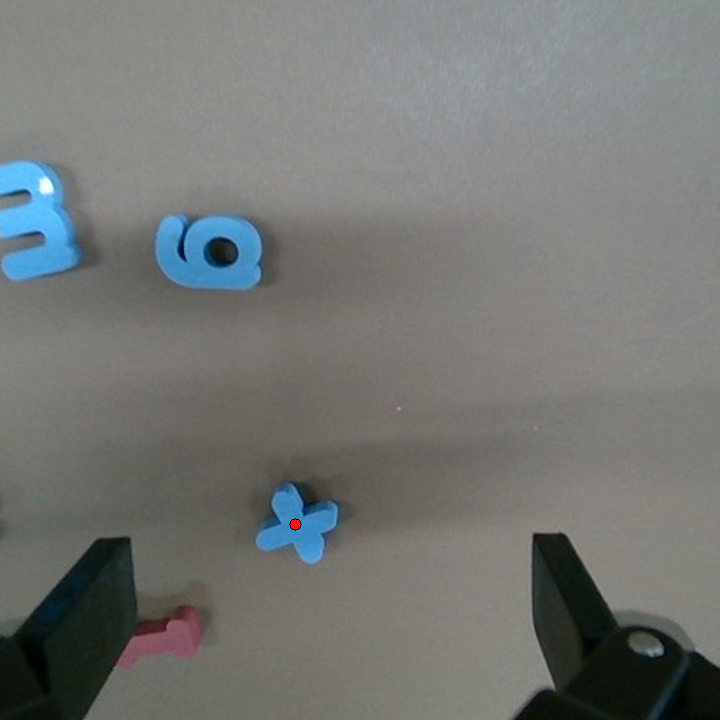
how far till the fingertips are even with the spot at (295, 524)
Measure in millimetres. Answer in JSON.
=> {"estimate_mm": 72}
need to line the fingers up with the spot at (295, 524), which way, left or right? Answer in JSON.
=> {"estimate": "left"}
